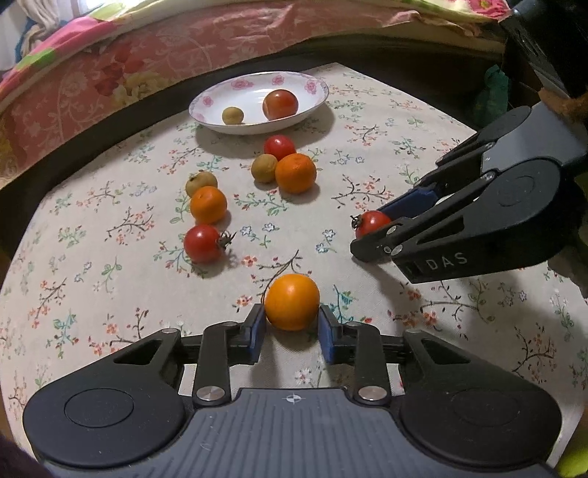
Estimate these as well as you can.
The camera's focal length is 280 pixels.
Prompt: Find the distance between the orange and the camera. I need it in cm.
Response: about 13.1 centimeters

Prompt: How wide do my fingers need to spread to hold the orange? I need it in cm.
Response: about 2.9 centimeters

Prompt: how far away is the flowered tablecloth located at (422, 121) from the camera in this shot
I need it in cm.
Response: about 30.2 centimeters

